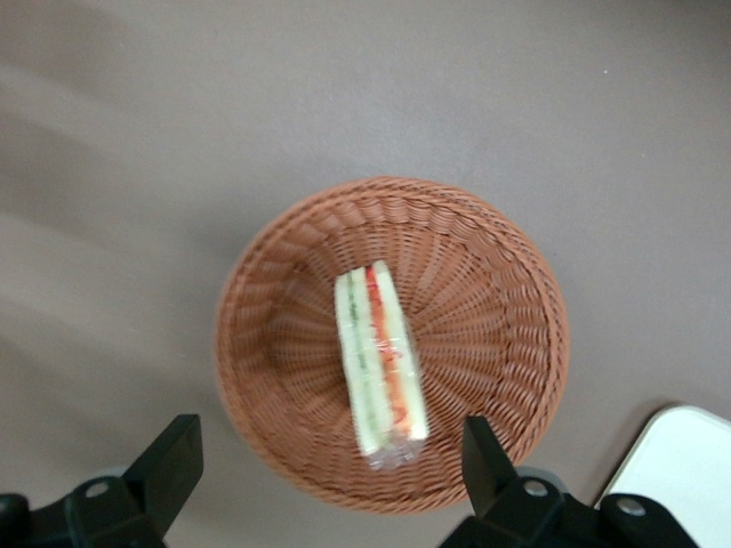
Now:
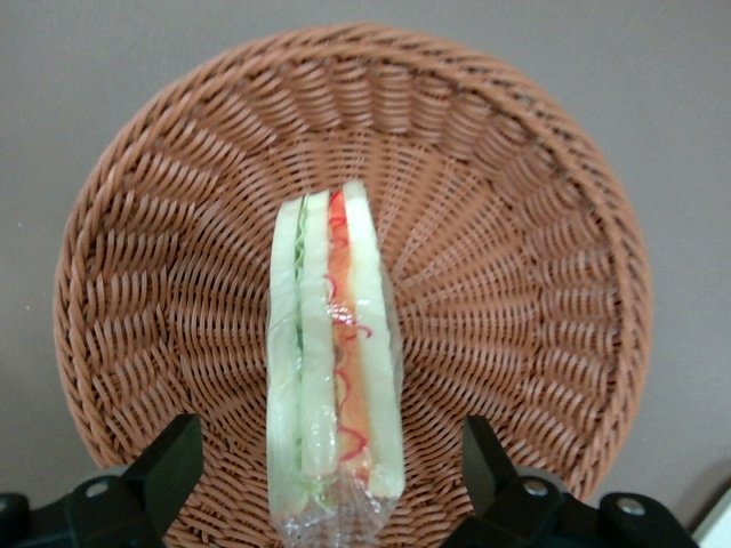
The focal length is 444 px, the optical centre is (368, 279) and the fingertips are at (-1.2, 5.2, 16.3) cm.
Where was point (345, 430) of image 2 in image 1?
[394, 408]
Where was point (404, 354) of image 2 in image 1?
[422, 359]
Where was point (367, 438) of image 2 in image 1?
[407, 411]
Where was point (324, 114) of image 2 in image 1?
[356, 220]
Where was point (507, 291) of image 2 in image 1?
[483, 311]
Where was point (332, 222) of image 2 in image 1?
[369, 288]
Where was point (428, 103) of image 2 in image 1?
[417, 210]
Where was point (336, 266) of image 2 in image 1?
[376, 318]
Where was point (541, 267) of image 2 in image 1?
[503, 293]
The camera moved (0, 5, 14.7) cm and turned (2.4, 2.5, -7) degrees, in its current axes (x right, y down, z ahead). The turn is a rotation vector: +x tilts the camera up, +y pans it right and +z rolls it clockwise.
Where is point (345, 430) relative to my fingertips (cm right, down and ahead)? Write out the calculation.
Same point in image 1: (394, 408)
Lens distortion: small, but the point shifts too little to triangulate reliably
Estimated depth: about 15.5 cm
Right of the camera = (x - centre x) * depth / focal length = (345 - 368) * 15.5 / 444 = -0.8 cm
Down from the camera = (y - centre y) * depth / focal length = (430 - 279) * 15.5 / 444 = 5.3 cm
From the fingertips = (right, down, depth) - fingertips = (-0.8, 5.3, 15.5) - (-1.2, 5.2, 16.3) = (0.4, 0.1, -0.8) cm
Between the fingers? yes
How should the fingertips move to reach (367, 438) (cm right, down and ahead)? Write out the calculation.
Same point in image 1: (407, 411)
Lens distortion: small
Corrected for the turn = (407, 411) rotated by (-2.4, -2.5, 7) degrees = (370, 434)
Parallax in y = 434 - 438 = -4 px, too small to triangulate
Estimated depth: about 15.4 cm
Right of the camera = (x - centre x) * depth / focal length = (367 - 368) * 15.4 / 444 = 0.0 cm
Down from the camera = (y - centre y) * depth / focal length = (438 - 279) * 15.4 / 444 = 5.5 cm
From the fingertips = (right, down, depth) - fingertips = (0.0, 5.5, 15.4) - (-1.2, 5.2, 16.3) = (1.2, 0.3, -0.9) cm
Between the fingers? yes
